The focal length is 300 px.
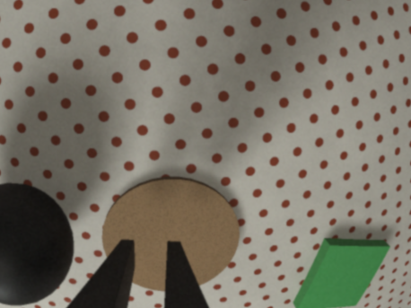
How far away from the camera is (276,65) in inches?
6.14

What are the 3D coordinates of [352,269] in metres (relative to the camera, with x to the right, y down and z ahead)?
(0.116, 0.085, 0.205)

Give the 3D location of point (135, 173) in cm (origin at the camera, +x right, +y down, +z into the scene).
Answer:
(-3.9, 1.1, 16.5)

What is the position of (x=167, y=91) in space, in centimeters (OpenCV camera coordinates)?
(-1.9, -3.2, 15.3)

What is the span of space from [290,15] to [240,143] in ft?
0.251

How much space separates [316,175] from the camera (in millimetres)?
182

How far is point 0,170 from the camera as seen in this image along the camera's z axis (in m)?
0.151

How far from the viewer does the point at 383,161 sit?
7.36 inches

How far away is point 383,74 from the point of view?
0.166 meters

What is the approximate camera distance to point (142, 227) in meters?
0.172

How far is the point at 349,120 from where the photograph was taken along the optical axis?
17.3cm

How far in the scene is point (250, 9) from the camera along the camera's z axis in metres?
0.144

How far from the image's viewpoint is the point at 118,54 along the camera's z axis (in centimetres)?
14.2
